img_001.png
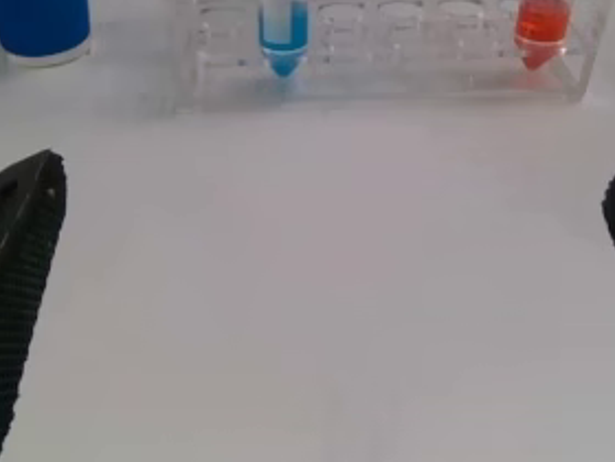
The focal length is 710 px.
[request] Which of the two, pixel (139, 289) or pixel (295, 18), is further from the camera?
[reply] pixel (295, 18)
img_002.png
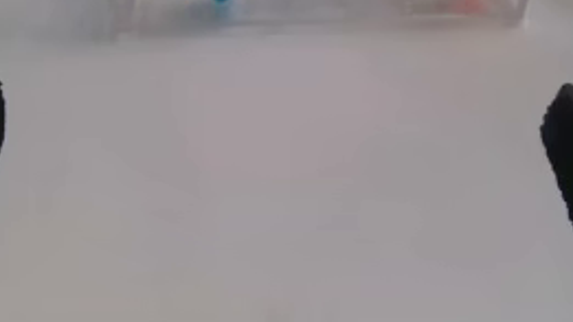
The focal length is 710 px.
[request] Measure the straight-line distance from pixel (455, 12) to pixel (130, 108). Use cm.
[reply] 20.2 cm
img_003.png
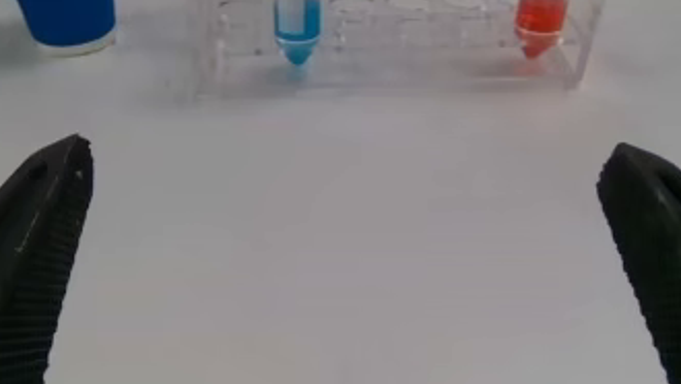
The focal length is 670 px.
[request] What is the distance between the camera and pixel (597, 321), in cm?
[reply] 28.8 cm
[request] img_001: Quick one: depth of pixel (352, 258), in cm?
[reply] 32.3 cm
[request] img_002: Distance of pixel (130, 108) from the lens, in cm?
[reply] 35.6 cm
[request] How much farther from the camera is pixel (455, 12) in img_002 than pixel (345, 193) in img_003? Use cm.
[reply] 8.4 cm
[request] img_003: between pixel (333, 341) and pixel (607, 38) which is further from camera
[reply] pixel (607, 38)
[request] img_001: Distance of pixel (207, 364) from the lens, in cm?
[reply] 28.0 cm
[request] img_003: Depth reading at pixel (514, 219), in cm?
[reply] 33.3 cm
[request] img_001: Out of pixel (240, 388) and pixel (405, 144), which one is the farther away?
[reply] pixel (405, 144)
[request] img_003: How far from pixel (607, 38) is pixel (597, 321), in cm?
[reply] 25.5 cm
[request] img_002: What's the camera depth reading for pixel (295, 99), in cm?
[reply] 36.7 cm
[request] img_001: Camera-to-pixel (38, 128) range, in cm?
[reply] 39.8 cm
